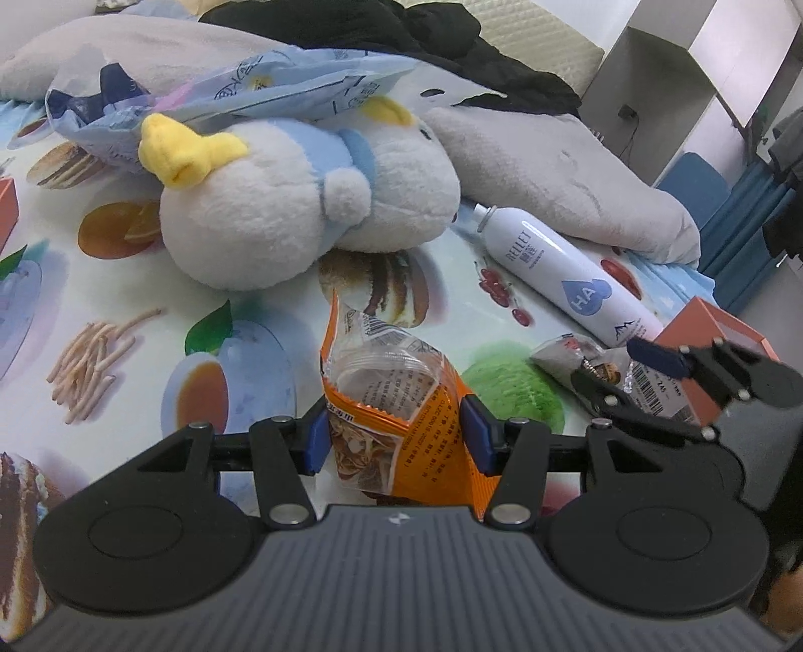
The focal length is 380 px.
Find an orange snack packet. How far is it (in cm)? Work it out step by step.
Position in the image: (394, 392)
Edge pixels: (392, 495), (425, 342)
Apparent size = √((425 - 392)² + (495 - 342)²) = 157 px
True size ≈ 6.3 cm
Distance from the camera = focal length × true size / apparent size = 380 × 6.3 / 157 = 15.2 cm
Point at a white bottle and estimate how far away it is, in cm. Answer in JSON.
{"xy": [520, 240], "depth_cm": 33.3}
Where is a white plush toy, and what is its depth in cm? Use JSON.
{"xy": [257, 197], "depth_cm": 15.6}
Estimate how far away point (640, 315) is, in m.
0.32
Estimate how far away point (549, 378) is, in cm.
27.9
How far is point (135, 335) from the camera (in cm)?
16.4
